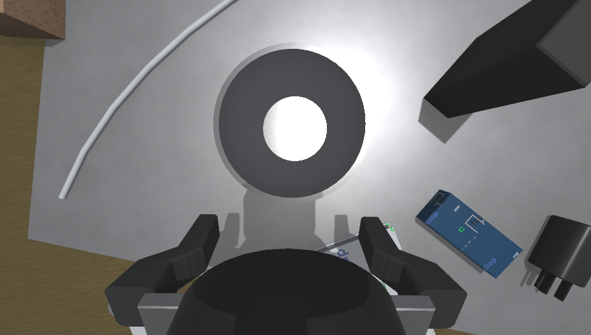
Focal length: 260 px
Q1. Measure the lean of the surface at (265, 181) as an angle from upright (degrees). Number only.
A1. 29

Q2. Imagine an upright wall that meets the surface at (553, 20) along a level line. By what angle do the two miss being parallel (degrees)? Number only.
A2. 1

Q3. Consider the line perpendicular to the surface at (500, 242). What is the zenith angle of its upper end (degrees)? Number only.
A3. 0

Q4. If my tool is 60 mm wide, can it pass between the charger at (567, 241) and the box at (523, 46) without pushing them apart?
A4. Yes

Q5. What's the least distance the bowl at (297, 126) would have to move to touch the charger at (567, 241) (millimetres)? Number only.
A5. 162

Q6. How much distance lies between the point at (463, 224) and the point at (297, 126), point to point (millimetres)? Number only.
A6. 148

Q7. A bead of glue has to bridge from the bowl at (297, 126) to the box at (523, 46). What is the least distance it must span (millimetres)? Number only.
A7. 53

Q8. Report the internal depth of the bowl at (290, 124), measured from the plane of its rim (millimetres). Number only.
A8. 36

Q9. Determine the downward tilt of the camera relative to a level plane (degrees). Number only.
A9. 84

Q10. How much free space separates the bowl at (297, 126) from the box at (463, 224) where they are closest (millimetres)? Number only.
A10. 74

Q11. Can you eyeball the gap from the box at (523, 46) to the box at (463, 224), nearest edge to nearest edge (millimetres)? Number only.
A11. 58

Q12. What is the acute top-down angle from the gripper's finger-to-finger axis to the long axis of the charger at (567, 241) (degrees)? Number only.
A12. 69

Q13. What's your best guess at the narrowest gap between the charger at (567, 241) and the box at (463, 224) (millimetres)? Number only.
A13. 19

